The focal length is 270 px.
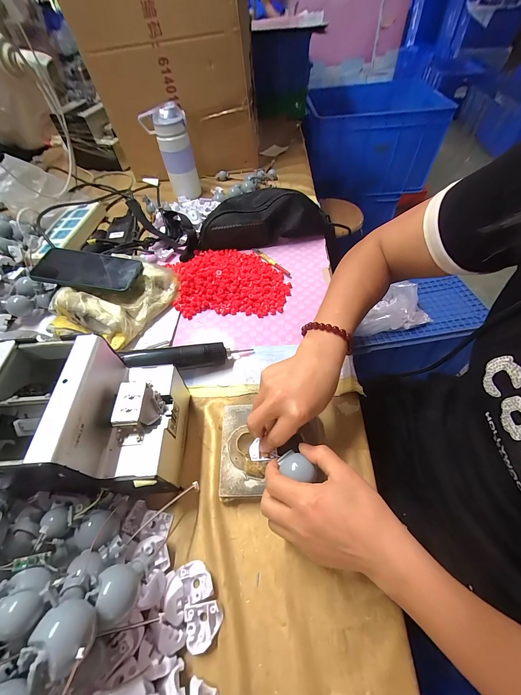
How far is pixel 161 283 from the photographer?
0.497 metres

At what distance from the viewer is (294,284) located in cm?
52.0

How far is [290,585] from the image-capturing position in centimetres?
26.4

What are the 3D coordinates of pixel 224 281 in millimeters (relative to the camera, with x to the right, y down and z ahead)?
(-66, -120, 504)

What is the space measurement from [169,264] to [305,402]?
18.14 inches

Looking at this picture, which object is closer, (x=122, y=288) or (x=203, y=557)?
(x=203, y=557)

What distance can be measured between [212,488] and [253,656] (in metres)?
0.140

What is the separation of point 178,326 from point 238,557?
1.117ft

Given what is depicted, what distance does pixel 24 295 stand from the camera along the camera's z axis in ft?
1.695

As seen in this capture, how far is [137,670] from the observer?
20.8cm

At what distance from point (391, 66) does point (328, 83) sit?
0.660 metres

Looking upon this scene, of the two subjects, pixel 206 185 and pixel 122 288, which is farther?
pixel 206 185

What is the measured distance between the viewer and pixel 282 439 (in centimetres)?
27.0

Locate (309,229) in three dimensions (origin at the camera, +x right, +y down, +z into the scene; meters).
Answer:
(0.108, -0.259, 0.600)

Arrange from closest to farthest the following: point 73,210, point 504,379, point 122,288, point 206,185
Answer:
point 504,379, point 122,288, point 73,210, point 206,185

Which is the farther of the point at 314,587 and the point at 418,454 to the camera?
the point at 418,454

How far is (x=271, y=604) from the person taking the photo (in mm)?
257

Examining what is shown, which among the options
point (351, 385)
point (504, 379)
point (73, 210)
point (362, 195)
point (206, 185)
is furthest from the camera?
point (362, 195)

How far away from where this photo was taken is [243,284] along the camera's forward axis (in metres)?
0.504

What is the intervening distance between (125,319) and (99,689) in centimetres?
38.9

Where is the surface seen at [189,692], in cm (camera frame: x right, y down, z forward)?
(-5.6, 27.0, 21.5)

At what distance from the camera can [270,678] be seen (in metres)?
0.230

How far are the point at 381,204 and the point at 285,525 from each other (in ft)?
6.330
